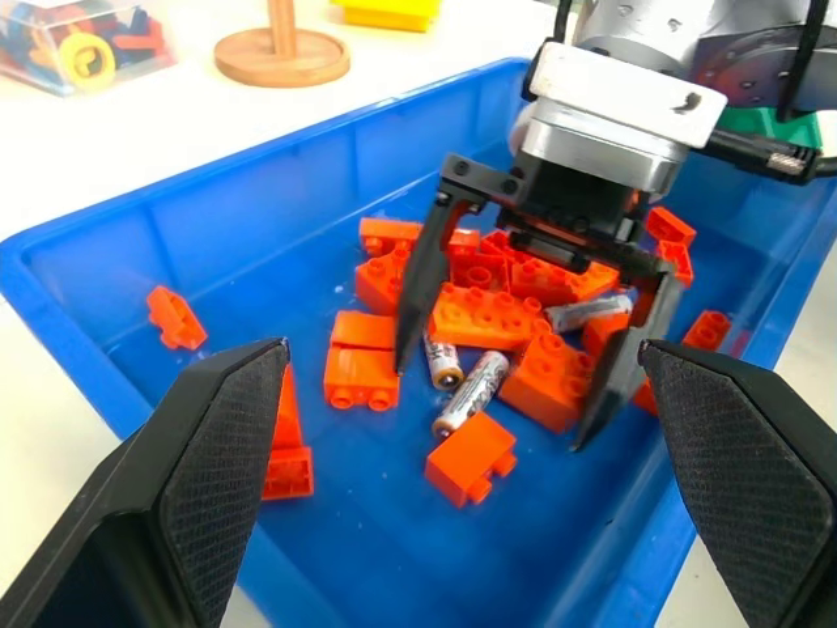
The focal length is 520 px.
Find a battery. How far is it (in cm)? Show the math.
Position in the image: (478, 389)
Opposite edges: (442, 439), (502, 355)
Size in pixels = √((502 - 442)² + (439 - 355)²) = 103 px
True size ≈ 4.5 cm
Depth = focal length × true size / size in pixels = 520 × 4.5 / 103 = 22.7 cm
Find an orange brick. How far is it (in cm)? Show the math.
Position in the image: (475, 454)
Opposite edges: (442, 493), (503, 428)
Size in pixels = √((503 - 442)² + (493 - 428)²) = 89 px
True size ≈ 3.3 cm
Depth = focal length × true size / size in pixels = 520 × 3.3 / 89 = 19.3 cm
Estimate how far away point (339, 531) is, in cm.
18.3
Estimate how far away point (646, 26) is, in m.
0.171
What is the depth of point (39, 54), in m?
0.387
